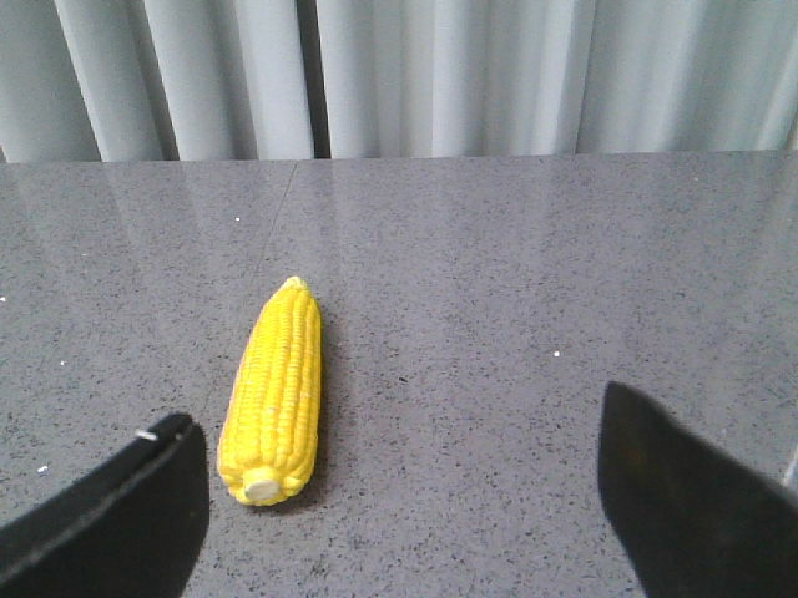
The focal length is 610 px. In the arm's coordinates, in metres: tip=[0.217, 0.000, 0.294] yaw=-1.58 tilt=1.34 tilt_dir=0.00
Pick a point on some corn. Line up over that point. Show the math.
Corn: at (269, 435)
Going straight down, the gripper lands: below the picture
Error right in the picture ≈ -0.075 m
Error up in the picture ≈ 0.130 m
Picture right, in the arm's axes = (cos(yaw), sin(yaw)) = (cos(-1.58), sin(-1.58)) = (-0.009, -1.000)
Picture up, in the arm's axes = (-sin(yaw), cos(yaw)) = (1.000, -0.009)
Move = error right * picture right + error up * picture up = -0.075 * (-0.009, -1.000) + 0.130 * (1.000, -0.009) = (0.131, 0.074) m
New position = tip + move = (0.217, 0.000) + (0.131, 0.074) = (0.348, 0.074) m
Length of the move = sqrt(0.131^2 + 0.074^2) = 0.150 m
Already lined up (within 0.02 m)? 0.150 >= 0.02, so no
